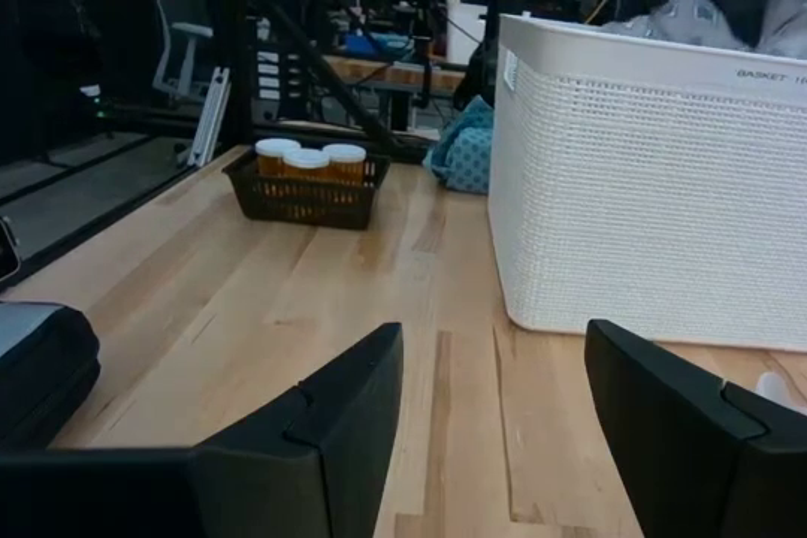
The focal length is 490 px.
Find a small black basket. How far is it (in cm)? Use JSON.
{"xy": [317, 202], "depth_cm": 48.6}
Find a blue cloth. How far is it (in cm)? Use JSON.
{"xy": [456, 162], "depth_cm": 63.1}
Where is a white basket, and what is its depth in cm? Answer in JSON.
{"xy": [716, 195], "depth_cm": 32.2}
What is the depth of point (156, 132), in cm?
73.2
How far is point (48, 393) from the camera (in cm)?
23.5
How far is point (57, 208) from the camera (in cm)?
222.6
